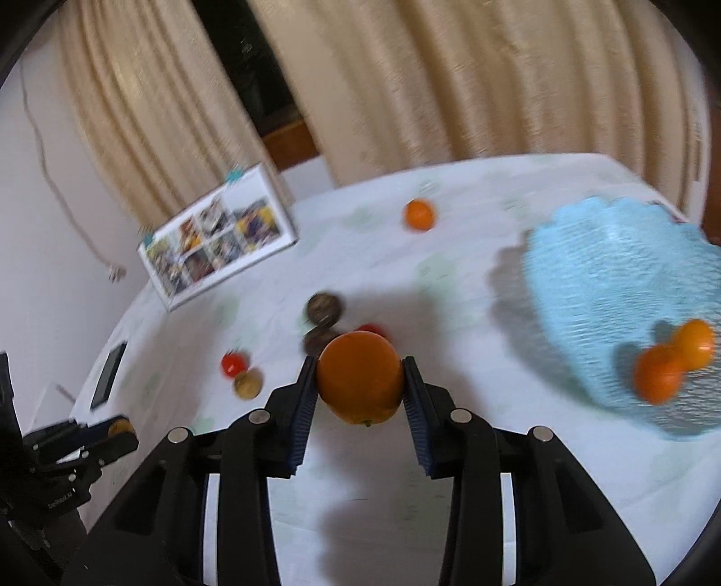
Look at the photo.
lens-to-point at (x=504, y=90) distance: 0.437 meters
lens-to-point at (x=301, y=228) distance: 0.462 meters
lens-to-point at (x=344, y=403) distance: 0.101 meters
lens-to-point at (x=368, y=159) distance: 0.647 meters
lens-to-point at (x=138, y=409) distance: 0.268 meters
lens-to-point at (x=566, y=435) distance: 0.114 meters
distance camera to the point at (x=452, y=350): 0.194 meters
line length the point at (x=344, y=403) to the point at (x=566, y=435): 0.137 meters
